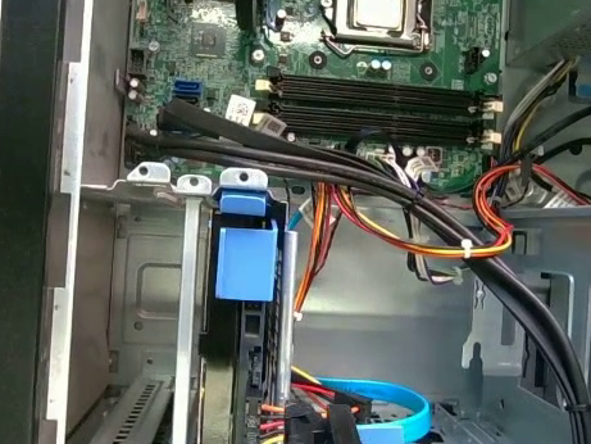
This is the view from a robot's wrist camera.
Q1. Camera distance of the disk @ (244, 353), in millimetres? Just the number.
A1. 189

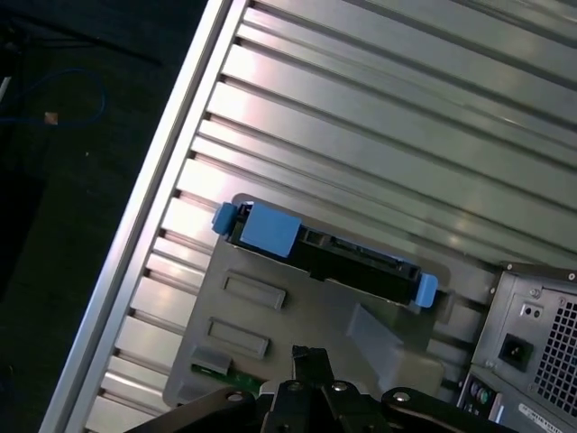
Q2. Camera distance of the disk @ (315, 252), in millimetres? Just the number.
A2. 184

